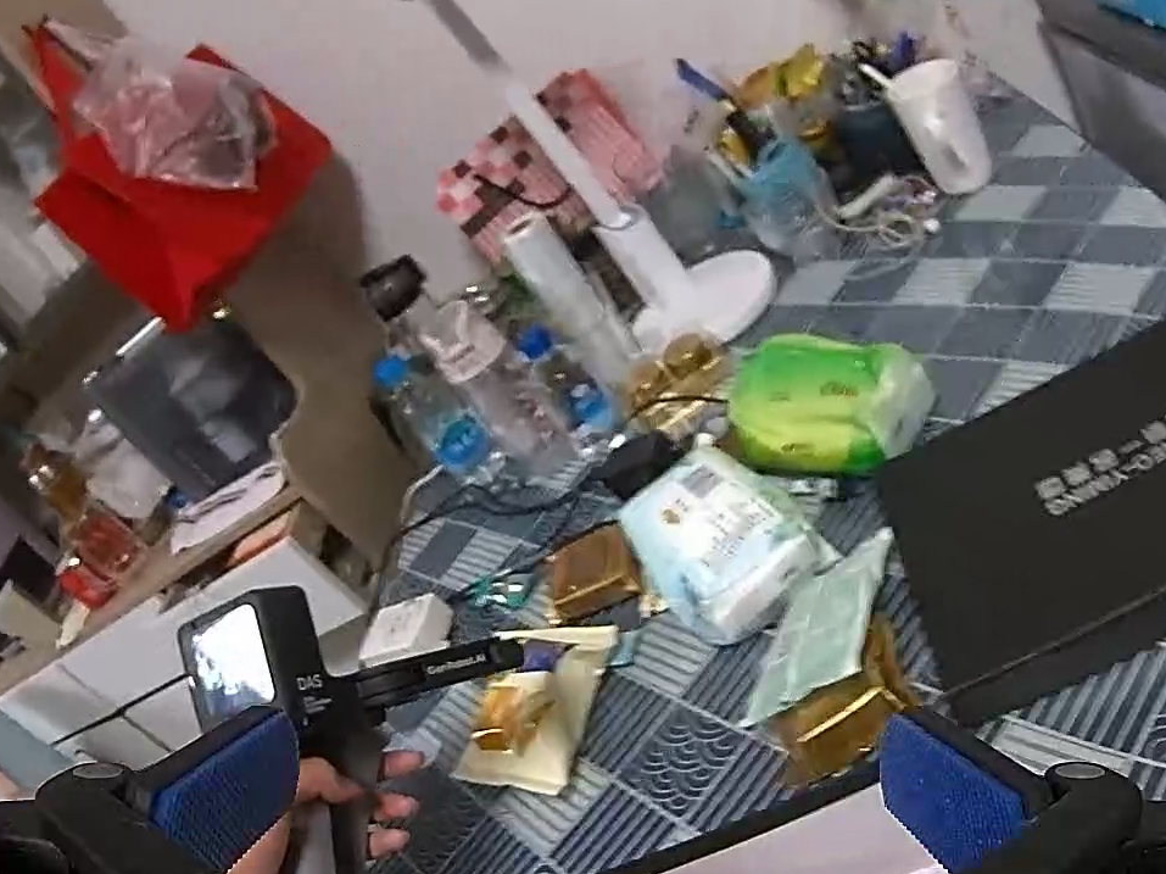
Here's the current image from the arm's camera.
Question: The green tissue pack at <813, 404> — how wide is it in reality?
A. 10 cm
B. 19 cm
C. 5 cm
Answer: A

